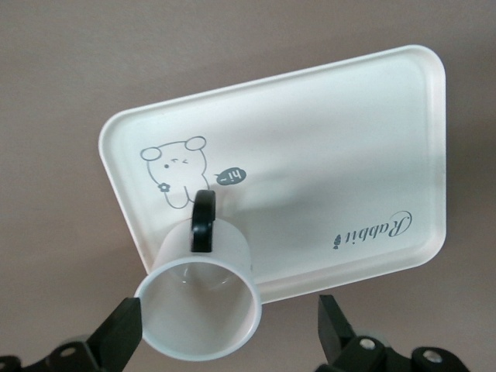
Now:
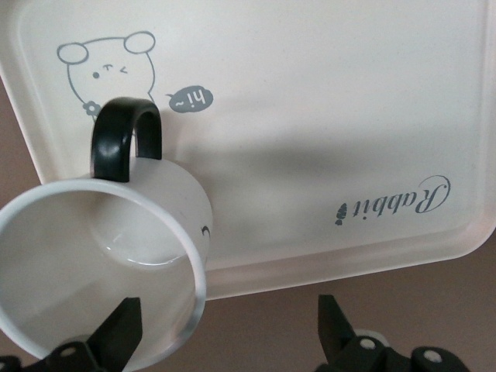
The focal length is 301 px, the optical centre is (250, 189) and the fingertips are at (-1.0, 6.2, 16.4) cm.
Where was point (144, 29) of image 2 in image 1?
[198, 135]
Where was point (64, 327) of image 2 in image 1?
[174, 335]
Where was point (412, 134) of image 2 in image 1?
[382, 185]
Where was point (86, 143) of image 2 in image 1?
[161, 210]
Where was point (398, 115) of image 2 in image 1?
[372, 174]
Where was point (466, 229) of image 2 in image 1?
[425, 244]
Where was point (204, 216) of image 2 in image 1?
[249, 258]
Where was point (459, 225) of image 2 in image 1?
[420, 242]
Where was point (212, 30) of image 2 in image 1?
[244, 132]
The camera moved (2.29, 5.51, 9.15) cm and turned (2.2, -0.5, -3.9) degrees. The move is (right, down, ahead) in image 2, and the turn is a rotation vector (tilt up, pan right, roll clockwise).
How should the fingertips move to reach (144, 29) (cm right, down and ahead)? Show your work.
Same point in image 1: (198, 135)
Lens distortion: small
Corrected for the turn = (198, 135) rotated by (-2.2, 0.5, 3.9) degrees = (204, 144)
Shift in y = 144 - 29 = 115 px
Pixels from centre = 144 - 189 = -45 px
Depth = (focal length * move down - pixels from centre * move ahead) / shift = (301 * 5.51 - (-45) * 9.15) / 115 = (1658.51 - (-411.75)) / 115 = 2070.26 / 115 = 18.0 cm
Right of the camera = (x - centre x) * depth / focal length = (144 - 250) * 18.0 / 301 = -6.3 cm
Down from the camera = (y - centre y) * depth / focal length = (29 - 189) * 18.0 / 301 = -9.6 cm
Offset = (right, down, depth) - fingertips = (-6.3, -9.6, 18.0) - (-1.0, 6.2, 16.4) = (-5.3, -15.8, 1.6) cm
Between the fingers? no
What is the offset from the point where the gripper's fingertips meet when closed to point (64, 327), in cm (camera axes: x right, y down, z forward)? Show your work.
Same point in image 1: (174, 335)
Lens distortion: small
Corrected for the turn = (174, 335) rotated by (-2.2, 0.5, 3.9) degrees = (165, 344)
Shift in x = 165 - 64 = 101 px
Pixels from centre = 165 - 250 = -85 px
Depth = (focal length * move right - pixels from centre * move ahead) / shift = (301 * 2.29 - (-85) * 9.15) / 101 = (689.29 - (-777.75)) / 101 = 1467.04 / 101 = 14.5 cm
Right of the camera = (x - centre x) * depth / focal length = (64 - 250) * 14.5 / 301 = -9.0 cm
Down from the camera = (y - centre y) * depth / focal length = (327 - 189) * 14.5 / 301 = 6.6 cm
Offset = (right, down, depth) - fingertips = (-9.0, 6.6, 14.5) - (-1.0, 6.2, 16.4) = (-8.0, 0.4, -1.9) cm
Between the fingers? no
